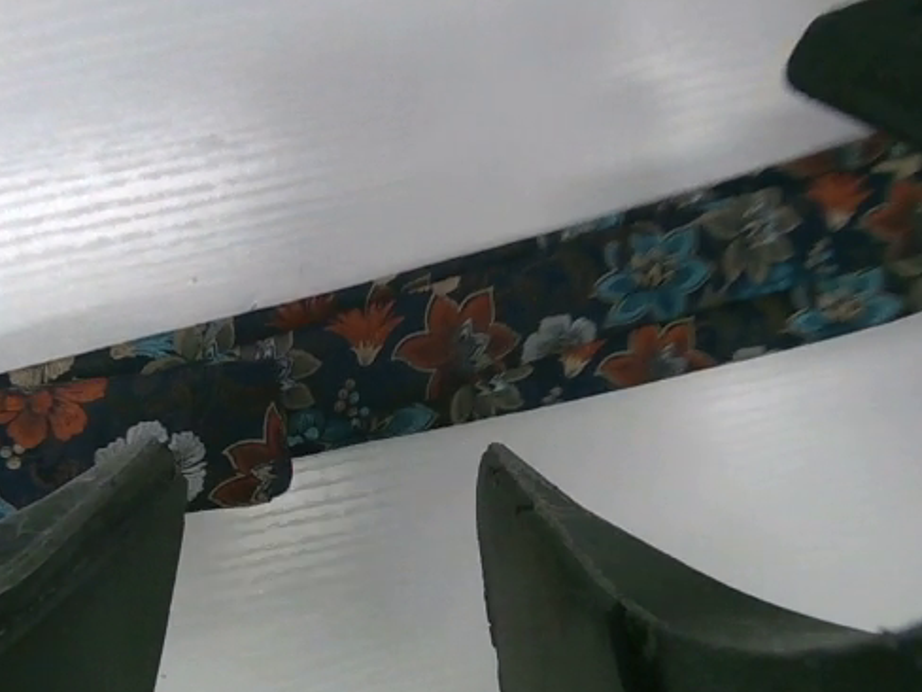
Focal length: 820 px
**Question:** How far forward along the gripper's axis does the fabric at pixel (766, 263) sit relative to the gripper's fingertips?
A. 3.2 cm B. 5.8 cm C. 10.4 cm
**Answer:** C

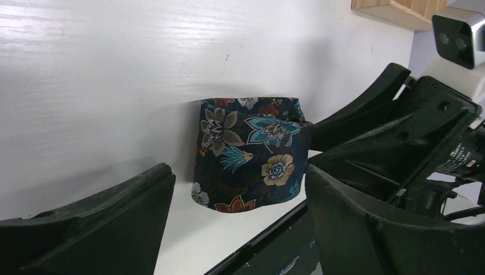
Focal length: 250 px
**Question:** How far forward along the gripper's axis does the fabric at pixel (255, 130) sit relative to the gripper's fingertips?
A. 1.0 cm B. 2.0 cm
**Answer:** B

